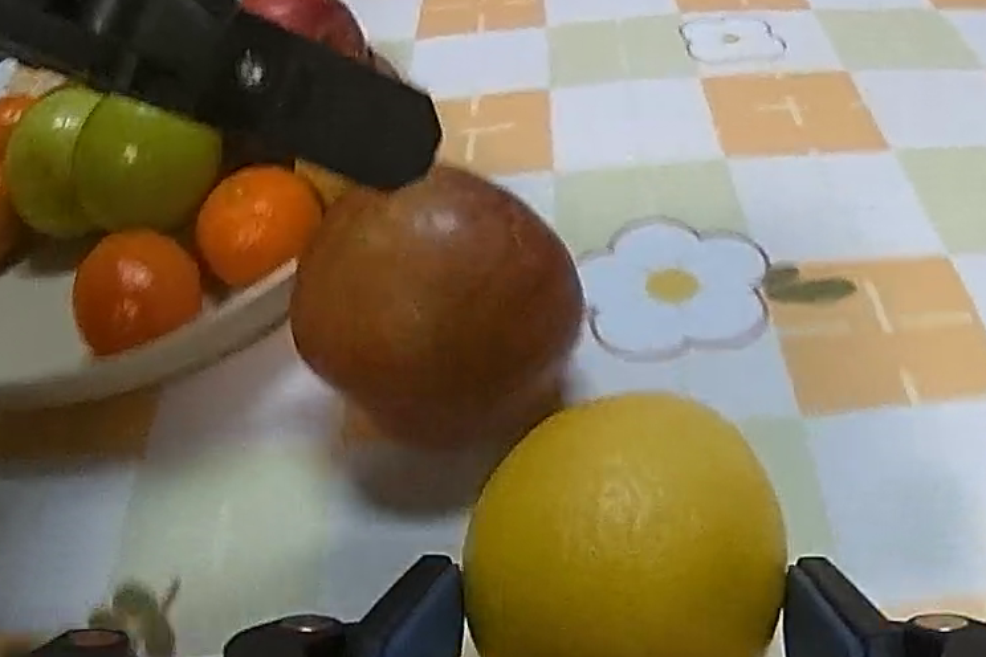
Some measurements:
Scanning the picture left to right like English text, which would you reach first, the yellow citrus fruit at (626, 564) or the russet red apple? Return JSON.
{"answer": "the russet red apple"}

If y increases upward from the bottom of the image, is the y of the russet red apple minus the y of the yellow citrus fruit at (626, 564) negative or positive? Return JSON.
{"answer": "positive"}

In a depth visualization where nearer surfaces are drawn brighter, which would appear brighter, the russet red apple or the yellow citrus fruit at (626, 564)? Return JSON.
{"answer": "the yellow citrus fruit"}

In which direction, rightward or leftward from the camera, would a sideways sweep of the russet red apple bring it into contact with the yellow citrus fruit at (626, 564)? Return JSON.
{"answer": "rightward"}

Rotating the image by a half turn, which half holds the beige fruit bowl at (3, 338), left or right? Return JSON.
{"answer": "right"}

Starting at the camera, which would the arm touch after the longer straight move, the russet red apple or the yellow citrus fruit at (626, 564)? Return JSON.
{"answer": "the russet red apple"}

